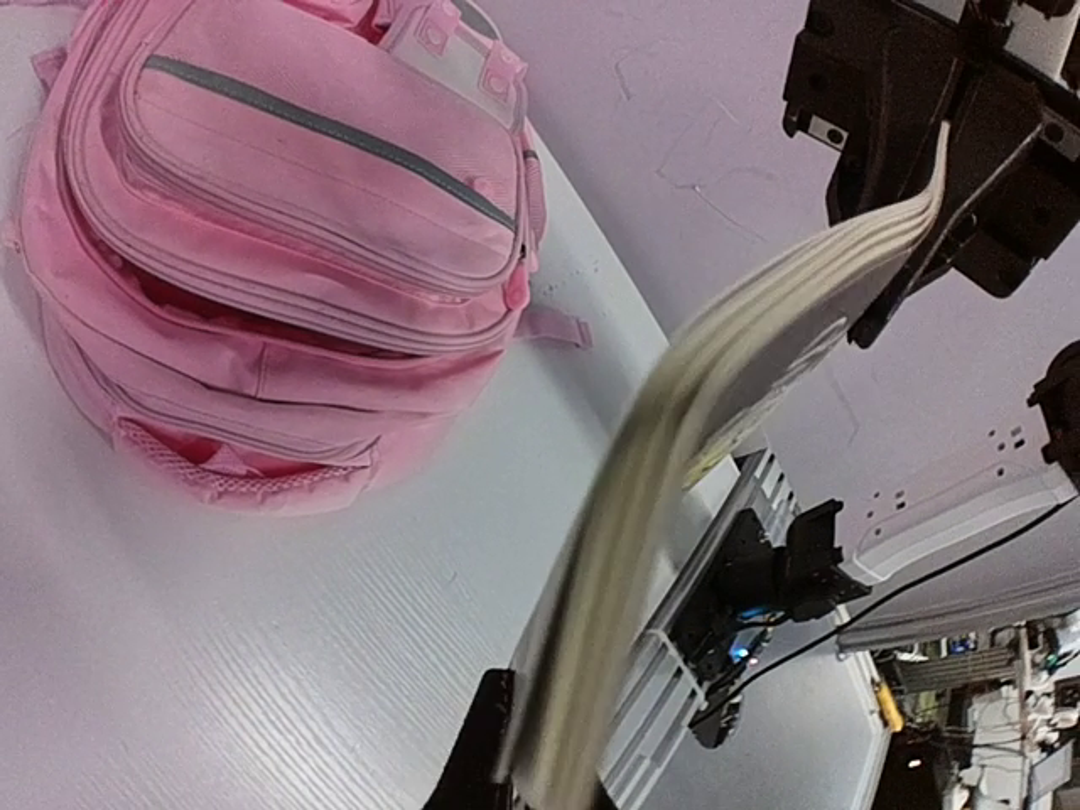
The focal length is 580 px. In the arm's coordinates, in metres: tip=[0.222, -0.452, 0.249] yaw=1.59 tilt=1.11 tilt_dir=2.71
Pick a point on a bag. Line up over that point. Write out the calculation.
Bag: at (282, 218)
Spot straight below the gripper: (228, 656)
Gap right in the image ≈ -0.045 m, after correcting for the viewing angle (in raw pixels, the point is right of the landing spot)
Gap up in the image ≈ 0.171 m
Image right, in the arm's axes = (cos(yaw), sin(yaw)) = (cos(1.59), sin(1.59)) = (-0.019, 1.000)
Image up, in the arm's axes = (-sin(yaw), cos(yaw)) = (-1.000, -0.019)
Move = gap right * image right + gap up * image up = -0.045 * (-0.019, 1.000) + 0.171 * (-1.000, -0.019) = (-0.170, -0.048) m
Target = tip + move = (0.222, -0.452) + (-0.170, -0.048) = (0.052, -0.500) m
Length of the move = sqrt((-0.170)^2 + (-0.048)^2) = 0.177 m
Lined up already (within 0.02 m)? 0.177 >= 0.02, so no
